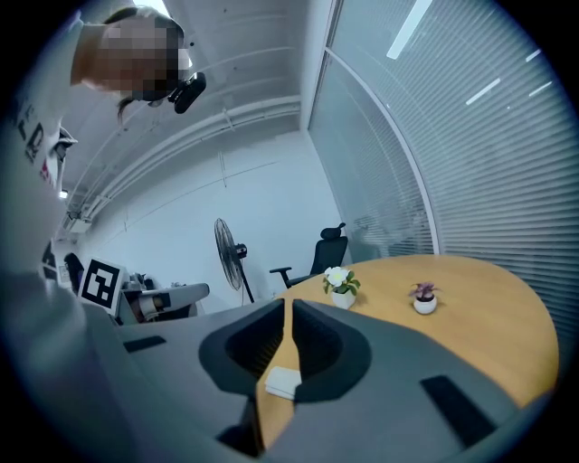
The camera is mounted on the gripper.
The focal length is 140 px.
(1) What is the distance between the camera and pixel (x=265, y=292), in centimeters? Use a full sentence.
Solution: The estimated depth of pixel (x=265, y=292) from the camera is 176.0 cm.
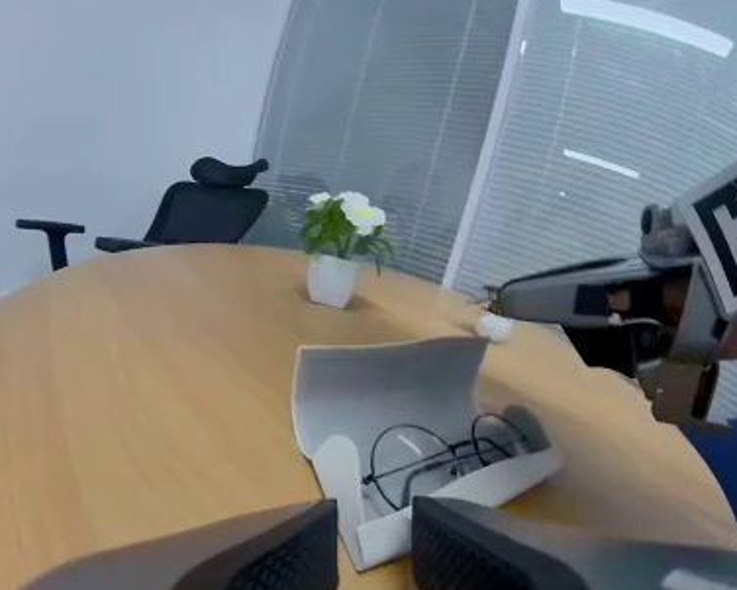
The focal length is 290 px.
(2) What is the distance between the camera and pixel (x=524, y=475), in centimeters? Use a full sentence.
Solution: The estimated depth of pixel (x=524, y=475) from the camera is 14.1 cm.
